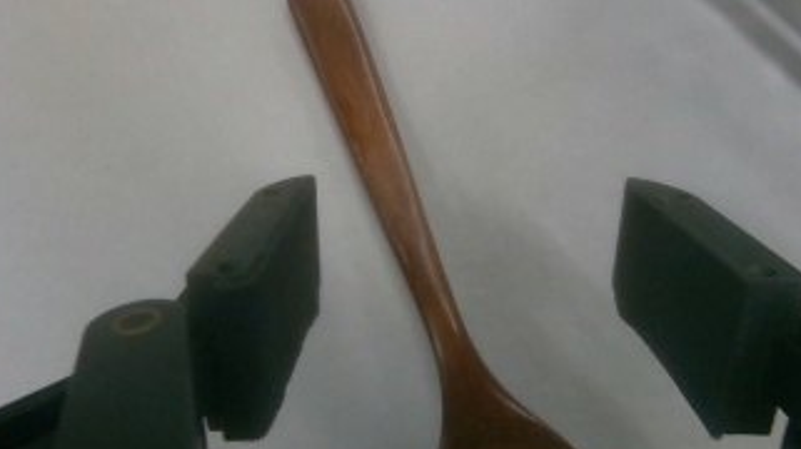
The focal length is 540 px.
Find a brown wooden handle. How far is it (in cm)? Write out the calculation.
Location: (325, 18)
Edges: (364, 182), (408, 164)
Apparent span = √((408 - 364)² + (182 - 164)²) = 48 px
Real span ≈ 1.2 cm
Depth = focal length · real span / apparent span = 540 · 1.2 / 48 = 13.5 cm
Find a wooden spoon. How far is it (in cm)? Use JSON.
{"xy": [497, 442], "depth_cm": 12.9}
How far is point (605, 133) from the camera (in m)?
0.142
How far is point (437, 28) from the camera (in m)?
0.148
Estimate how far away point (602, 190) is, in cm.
14.0
